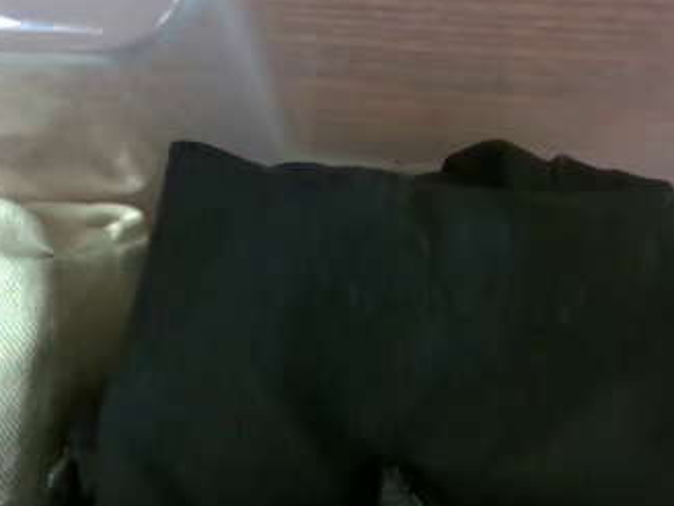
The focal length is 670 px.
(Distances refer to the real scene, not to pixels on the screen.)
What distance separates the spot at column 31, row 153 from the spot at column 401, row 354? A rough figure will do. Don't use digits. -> Twelve centimetres.
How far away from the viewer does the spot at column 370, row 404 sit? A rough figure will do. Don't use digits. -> Nine centimetres.
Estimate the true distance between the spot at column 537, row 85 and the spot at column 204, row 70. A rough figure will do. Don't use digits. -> Eight centimetres.
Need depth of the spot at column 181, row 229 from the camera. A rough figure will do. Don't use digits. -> Nine centimetres.
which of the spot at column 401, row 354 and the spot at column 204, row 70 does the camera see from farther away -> The spot at column 204, row 70.
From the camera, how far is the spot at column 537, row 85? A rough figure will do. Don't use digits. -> Seventeen centimetres.
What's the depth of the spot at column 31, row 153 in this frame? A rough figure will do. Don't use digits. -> Seventeen centimetres.
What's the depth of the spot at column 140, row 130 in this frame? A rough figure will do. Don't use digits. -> Seventeen centimetres.
